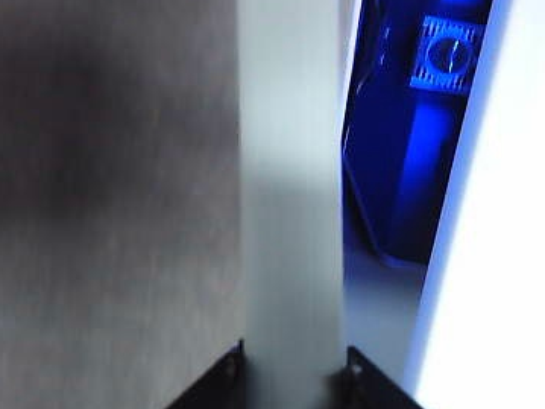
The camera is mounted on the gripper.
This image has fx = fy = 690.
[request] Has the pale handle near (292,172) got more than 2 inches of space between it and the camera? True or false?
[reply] True
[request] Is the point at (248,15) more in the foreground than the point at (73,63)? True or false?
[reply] True
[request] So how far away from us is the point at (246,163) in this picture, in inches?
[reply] Approximately 4.5 inches
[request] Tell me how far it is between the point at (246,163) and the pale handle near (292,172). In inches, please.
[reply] Approximately 0.3 inches
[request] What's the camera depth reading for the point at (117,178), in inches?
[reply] Approximately 9.0 inches
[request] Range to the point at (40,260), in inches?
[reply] Approximately 9.2 inches
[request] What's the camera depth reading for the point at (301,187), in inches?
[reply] Approximately 4.5 inches
